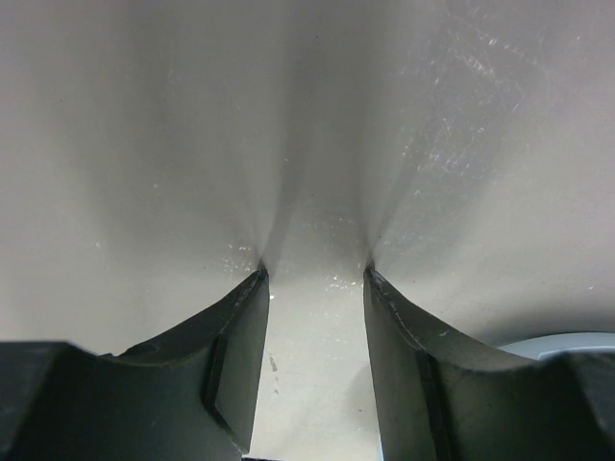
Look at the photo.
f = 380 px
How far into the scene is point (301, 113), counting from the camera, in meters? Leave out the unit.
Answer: 0.103
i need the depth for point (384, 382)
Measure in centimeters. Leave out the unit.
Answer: 10.4
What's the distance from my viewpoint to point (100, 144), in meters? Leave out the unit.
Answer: 0.111
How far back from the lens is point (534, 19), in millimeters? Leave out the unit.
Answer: 86
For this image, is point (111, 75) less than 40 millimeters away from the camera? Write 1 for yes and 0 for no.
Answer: 0
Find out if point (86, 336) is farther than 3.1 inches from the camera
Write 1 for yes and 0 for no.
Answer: 1
